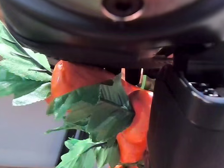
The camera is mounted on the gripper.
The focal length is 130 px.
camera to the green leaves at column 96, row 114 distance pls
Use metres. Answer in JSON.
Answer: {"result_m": 0.084}
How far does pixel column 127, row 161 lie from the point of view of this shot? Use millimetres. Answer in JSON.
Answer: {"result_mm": 103}
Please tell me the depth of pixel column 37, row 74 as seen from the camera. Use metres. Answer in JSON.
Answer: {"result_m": 0.108}
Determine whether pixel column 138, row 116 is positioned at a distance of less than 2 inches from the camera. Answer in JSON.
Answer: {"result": false}
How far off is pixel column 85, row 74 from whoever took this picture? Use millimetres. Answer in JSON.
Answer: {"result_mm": 85}
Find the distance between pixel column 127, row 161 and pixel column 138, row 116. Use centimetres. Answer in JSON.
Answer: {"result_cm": 4.6}
